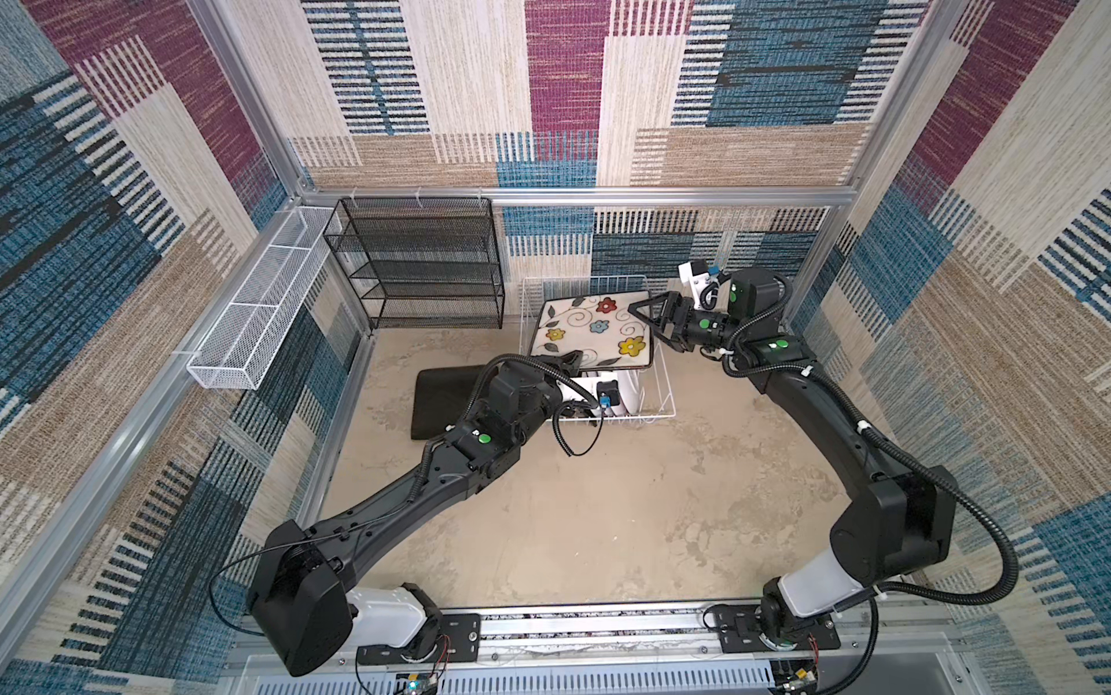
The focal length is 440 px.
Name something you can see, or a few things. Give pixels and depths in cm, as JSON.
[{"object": "black mesh shelf rack", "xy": [411, 262], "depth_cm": 112.5}]
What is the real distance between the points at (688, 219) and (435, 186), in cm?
58.6
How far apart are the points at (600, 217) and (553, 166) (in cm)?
16.7
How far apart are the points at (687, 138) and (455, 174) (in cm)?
48.5
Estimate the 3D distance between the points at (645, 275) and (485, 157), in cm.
49.8
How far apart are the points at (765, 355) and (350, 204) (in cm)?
87.0
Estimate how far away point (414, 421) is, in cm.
99.6
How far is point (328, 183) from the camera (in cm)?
94.4
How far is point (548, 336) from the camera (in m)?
0.793
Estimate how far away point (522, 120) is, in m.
0.849
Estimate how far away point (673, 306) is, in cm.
68.7
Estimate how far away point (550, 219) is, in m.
1.034
